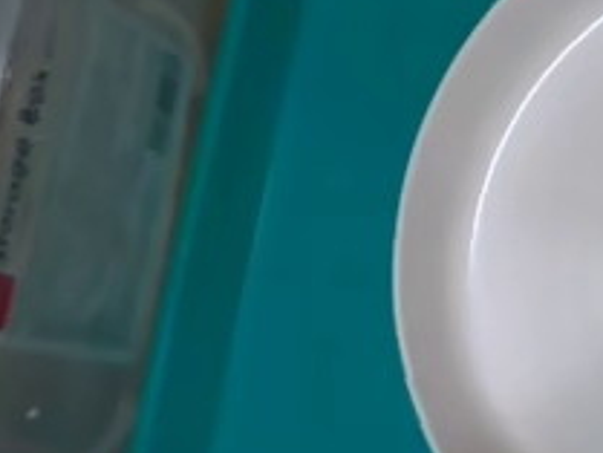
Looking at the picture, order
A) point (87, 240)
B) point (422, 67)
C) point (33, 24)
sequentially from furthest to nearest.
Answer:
point (422, 67) → point (87, 240) → point (33, 24)

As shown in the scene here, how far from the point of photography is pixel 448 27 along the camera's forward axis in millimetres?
257

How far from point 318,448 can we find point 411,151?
0.272 feet

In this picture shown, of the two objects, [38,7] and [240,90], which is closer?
[38,7]

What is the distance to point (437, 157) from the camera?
0.235 metres

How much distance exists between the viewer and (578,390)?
0.707ft

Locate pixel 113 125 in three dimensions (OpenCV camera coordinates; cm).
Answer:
(-4.2, -2.3, 23.2)

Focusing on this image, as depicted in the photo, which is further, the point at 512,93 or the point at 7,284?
the point at 512,93

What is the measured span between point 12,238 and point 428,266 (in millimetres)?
93

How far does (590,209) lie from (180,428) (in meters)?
0.122

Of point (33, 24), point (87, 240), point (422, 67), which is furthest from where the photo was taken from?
point (422, 67)

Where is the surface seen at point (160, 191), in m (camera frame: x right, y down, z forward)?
(-0.035, -0.008, 0.252)

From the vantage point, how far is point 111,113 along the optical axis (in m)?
0.231

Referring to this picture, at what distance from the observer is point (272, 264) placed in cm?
26.4

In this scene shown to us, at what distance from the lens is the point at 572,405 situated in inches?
8.47

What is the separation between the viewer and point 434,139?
0.770 ft

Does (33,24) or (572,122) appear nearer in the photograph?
(33,24)

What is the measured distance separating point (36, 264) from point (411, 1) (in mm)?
123

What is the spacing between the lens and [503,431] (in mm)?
220

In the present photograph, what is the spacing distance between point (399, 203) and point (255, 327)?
0.052 m

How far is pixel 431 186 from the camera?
0.769ft

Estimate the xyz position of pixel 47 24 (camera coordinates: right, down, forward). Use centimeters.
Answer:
(-4.9, -4.0, 20.5)

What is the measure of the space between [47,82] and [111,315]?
0.061 metres
